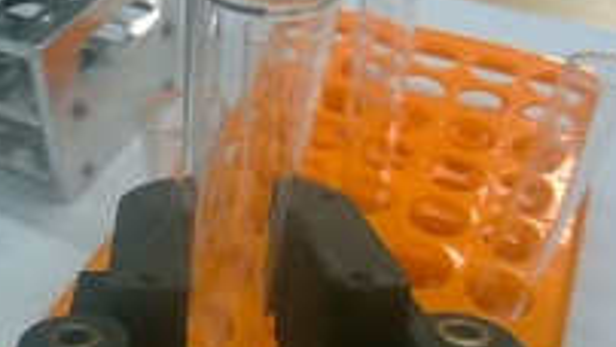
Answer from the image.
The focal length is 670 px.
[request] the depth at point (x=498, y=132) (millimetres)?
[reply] Looking through the camera, point (x=498, y=132) is about 247 mm away.
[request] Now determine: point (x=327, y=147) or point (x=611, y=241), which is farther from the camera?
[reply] In terms of distance to the camera, between point (x=327, y=147) and point (x=611, y=241) the larger belongs to point (x=611, y=241).
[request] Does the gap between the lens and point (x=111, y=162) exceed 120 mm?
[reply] Yes
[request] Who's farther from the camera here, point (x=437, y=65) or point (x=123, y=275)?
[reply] Comparing point (x=437, y=65) with point (x=123, y=275), the object at greater depth is point (x=437, y=65).
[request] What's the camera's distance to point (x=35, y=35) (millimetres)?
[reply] In camera coordinates, point (x=35, y=35) has a depth of 224 mm.
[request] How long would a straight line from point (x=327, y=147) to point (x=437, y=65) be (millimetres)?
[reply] The straight-line distance between point (x=327, y=147) and point (x=437, y=65) is 79 mm.
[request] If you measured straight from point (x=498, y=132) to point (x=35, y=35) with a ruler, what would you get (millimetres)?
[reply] The segment joining point (x=498, y=132) and point (x=35, y=35) has a length of 165 mm.
